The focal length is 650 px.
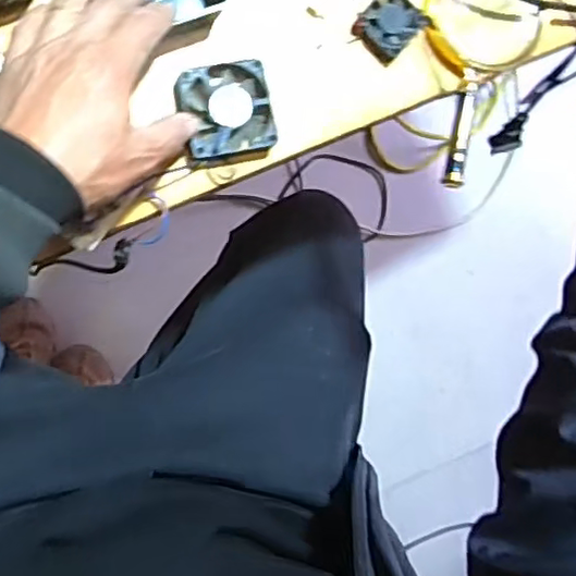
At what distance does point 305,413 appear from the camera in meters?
0.59

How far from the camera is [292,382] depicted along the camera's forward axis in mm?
592

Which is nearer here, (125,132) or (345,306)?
(125,132)

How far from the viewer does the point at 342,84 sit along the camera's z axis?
47.9 cm

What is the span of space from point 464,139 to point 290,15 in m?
0.15

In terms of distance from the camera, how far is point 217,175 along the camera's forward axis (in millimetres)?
438

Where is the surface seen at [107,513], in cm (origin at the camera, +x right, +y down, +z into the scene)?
(-13.2, 16.3, 46.1)

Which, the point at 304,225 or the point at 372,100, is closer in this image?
the point at 372,100

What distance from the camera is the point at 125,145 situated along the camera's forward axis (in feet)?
1.11

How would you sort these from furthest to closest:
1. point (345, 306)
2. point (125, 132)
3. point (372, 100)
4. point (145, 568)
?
point (345, 306), point (372, 100), point (145, 568), point (125, 132)

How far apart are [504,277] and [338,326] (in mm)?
520

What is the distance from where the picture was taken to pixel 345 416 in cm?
62.8

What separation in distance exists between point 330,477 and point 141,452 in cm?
17.5

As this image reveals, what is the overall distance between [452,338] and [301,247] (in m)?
0.50

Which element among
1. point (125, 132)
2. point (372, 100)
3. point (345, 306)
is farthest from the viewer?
point (345, 306)

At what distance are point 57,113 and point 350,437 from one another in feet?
1.38

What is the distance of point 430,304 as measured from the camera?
1107 mm

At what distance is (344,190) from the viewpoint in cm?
106.5

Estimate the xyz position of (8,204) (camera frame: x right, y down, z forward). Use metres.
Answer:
(-0.134, -0.040, 0.292)

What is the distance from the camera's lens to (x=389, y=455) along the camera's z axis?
1.08 m

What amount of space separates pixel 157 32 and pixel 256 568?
330 millimetres

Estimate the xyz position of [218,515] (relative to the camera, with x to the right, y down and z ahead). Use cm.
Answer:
(-5.4, 16.8, 48.6)
